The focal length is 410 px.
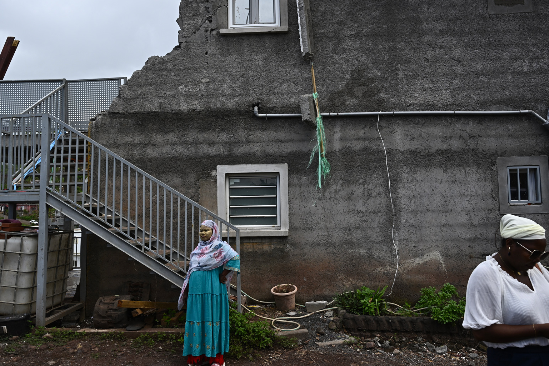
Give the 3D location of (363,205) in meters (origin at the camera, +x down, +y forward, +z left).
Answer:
(0.36, 6.88, -1.47)

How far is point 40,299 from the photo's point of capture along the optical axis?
580cm

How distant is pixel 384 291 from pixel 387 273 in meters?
0.30

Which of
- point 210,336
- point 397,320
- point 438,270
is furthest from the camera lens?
point 438,270

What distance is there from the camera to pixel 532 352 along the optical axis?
2.28 meters

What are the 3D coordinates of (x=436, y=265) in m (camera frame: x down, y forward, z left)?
(1.34, 6.82, -2.65)

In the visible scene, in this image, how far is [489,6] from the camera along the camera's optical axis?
7008mm

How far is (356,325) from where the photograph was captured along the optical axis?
5.84 metres

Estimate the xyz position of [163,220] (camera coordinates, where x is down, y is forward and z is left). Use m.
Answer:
(0.56, 6.26, 1.69)

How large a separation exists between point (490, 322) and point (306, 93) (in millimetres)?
5325

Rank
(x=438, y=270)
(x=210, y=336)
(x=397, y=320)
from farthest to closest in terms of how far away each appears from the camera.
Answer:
(x=438, y=270) > (x=397, y=320) > (x=210, y=336)

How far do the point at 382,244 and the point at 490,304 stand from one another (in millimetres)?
4589

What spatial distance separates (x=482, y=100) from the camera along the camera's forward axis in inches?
274

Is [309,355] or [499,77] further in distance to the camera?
[499,77]

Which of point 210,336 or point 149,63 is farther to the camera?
point 149,63

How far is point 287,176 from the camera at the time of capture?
6.90 metres

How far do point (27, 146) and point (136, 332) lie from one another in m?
3.15

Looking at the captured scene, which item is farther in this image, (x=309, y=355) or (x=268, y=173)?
(x=268, y=173)

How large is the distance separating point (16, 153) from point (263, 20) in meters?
4.55

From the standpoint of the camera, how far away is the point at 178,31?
7138mm

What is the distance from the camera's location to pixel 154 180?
19.2ft

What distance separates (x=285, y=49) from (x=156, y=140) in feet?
8.94

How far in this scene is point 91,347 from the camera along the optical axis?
533 cm
